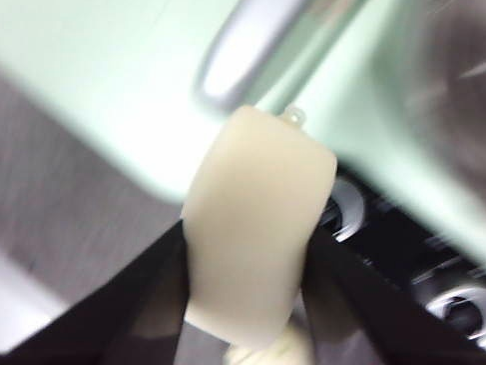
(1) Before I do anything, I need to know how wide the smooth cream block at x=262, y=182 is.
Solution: 3.0 centimeters
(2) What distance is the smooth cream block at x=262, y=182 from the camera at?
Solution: 10.7 centimeters
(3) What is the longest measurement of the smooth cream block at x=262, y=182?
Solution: 6.9 centimeters
